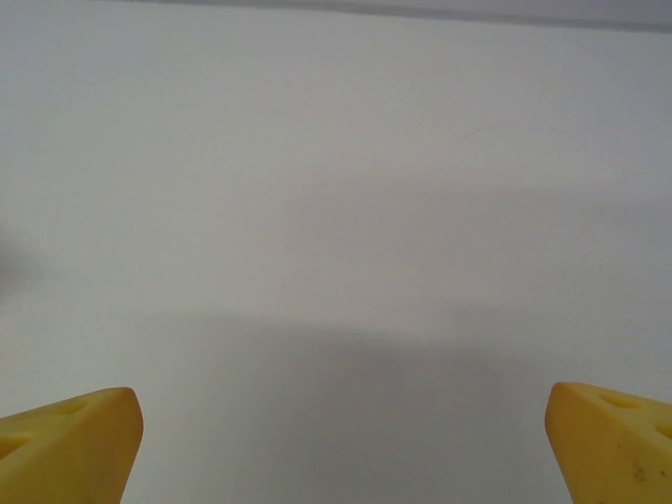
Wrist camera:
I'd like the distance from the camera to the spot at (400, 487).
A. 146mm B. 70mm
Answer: A
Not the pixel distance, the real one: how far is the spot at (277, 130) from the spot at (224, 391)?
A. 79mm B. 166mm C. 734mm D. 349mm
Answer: B
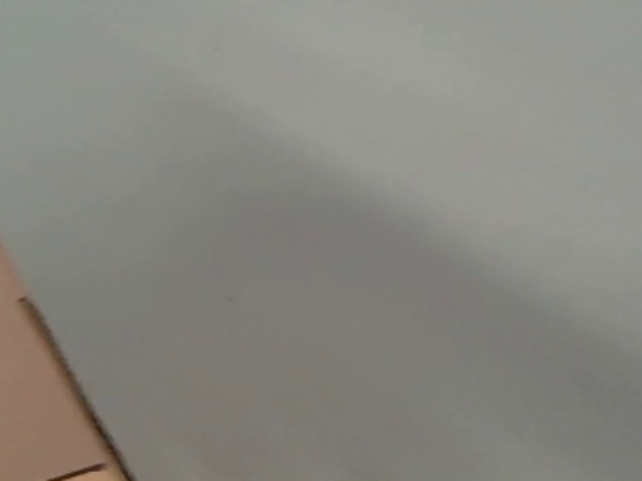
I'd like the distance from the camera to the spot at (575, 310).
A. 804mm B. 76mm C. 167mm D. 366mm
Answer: D
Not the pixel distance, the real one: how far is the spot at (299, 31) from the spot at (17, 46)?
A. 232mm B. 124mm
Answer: A
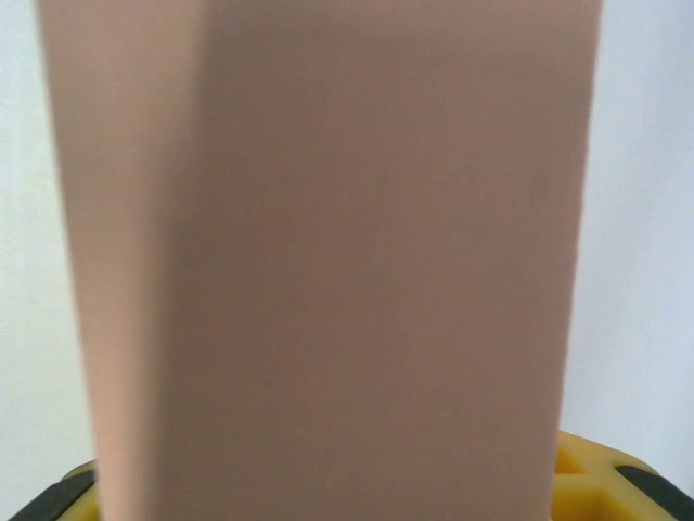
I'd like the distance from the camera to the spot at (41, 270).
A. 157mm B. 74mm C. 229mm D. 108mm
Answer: D
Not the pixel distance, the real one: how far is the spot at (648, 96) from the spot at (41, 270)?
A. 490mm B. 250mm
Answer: B
